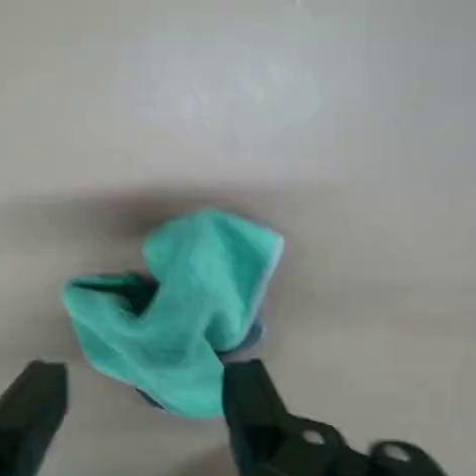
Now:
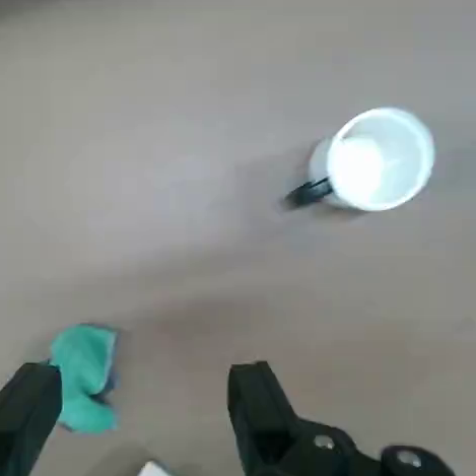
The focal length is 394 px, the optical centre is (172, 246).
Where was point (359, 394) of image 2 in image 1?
out of view
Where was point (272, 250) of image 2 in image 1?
out of view
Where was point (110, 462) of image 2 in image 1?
[217, 466]
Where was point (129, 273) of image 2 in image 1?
[340, 113]
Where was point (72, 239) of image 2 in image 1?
[231, 13]
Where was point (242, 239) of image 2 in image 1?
out of view
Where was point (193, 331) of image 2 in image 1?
[439, 255]
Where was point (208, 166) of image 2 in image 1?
out of view
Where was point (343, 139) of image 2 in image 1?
out of view
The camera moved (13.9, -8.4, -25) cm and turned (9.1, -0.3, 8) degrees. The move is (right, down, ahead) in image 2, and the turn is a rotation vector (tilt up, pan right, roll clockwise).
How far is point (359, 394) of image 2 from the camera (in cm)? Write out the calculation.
Match in image 1: out of view, so can't triangulate
Estimated depth ≈ 48.3 cm
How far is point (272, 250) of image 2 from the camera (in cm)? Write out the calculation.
Match in image 1: out of view, so can't triangulate
Estimated depth ≈ 47.0 cm
